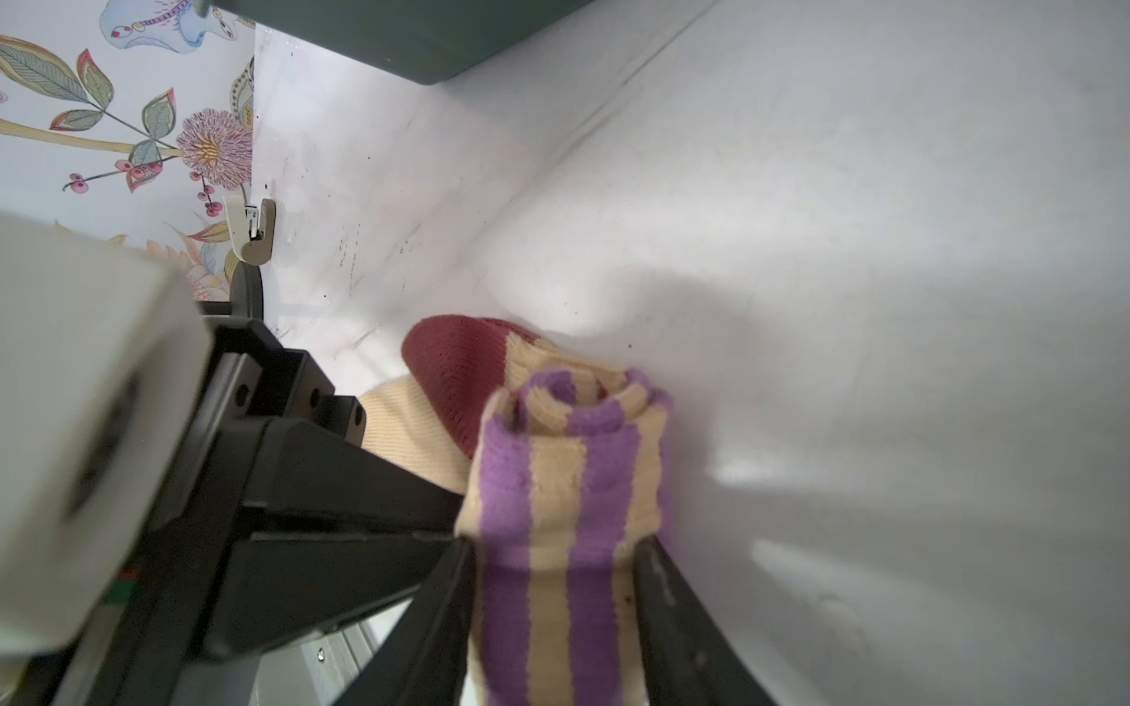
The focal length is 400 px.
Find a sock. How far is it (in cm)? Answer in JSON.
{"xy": [562, 503], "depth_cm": 8.0}
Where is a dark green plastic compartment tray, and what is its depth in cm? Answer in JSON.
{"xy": [425, 40], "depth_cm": 14.0}
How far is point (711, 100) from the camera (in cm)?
9.3
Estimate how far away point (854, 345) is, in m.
0.075
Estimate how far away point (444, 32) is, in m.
0.135
